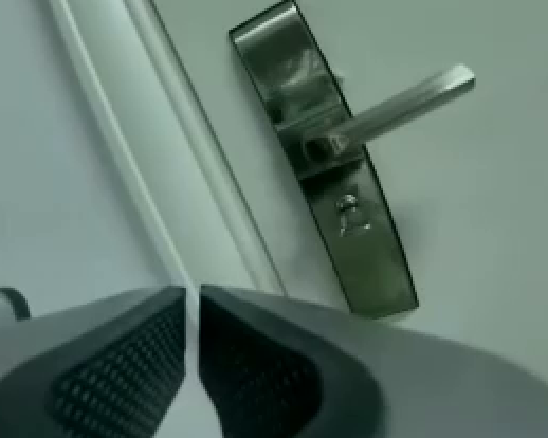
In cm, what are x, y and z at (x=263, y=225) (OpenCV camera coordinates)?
(-1.0, 0.7, 33.5)

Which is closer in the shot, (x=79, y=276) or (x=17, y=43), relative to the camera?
(x=17, y=43)

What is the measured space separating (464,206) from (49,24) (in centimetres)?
50.6

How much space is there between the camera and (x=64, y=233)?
398 millimetres

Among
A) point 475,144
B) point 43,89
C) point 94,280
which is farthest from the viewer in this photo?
point 94,280

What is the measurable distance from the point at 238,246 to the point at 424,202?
0.617 feet

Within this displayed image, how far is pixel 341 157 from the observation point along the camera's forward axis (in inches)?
11.30

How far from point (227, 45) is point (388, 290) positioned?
28.8 cm

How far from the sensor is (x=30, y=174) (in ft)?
1.217

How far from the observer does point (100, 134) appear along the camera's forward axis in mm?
327

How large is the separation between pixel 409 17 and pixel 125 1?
283mm

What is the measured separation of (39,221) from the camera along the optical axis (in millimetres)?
401

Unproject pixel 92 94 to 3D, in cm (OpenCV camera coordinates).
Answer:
(-19.0, -12.6, 28.1)

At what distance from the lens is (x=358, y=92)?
0.890ft

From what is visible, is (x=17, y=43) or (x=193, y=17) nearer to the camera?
(x=193, y=17)

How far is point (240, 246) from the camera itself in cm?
34.9

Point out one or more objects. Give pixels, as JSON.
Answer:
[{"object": "plate", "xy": [326, 163]}]

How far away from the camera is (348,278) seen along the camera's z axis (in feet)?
1.105
